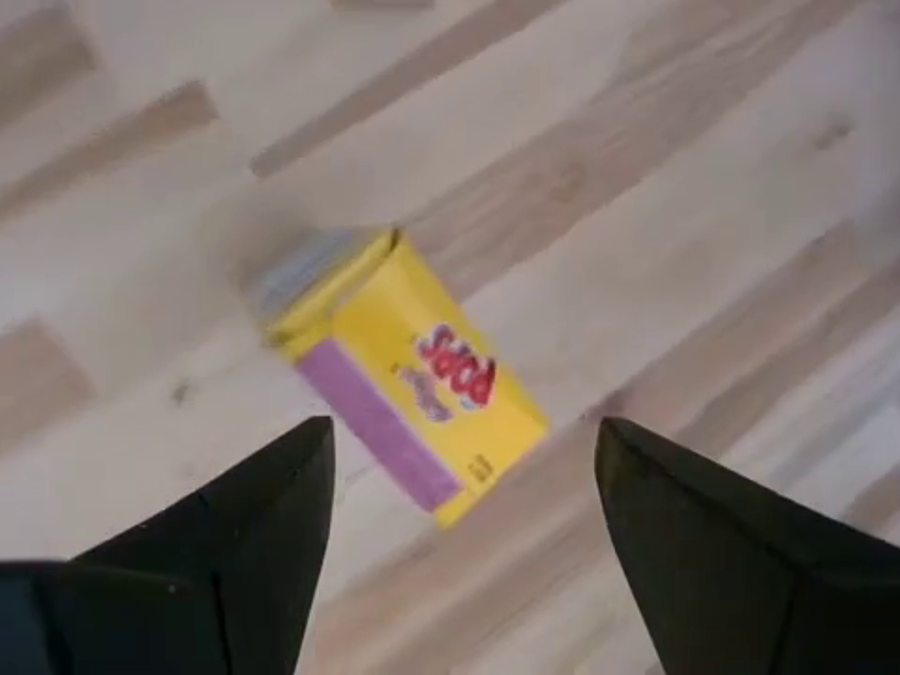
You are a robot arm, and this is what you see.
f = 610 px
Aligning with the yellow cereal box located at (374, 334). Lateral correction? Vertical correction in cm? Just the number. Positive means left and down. (+2, -1)
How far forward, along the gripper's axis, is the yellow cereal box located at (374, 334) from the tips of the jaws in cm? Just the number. 4
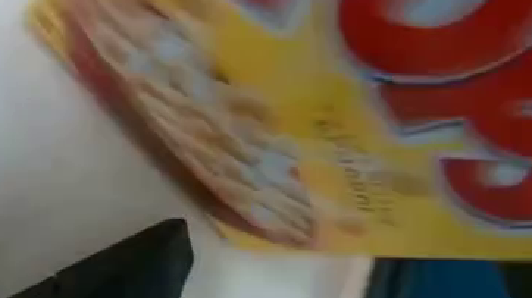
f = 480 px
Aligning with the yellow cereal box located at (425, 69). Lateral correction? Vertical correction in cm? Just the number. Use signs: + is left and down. (-1, -4)
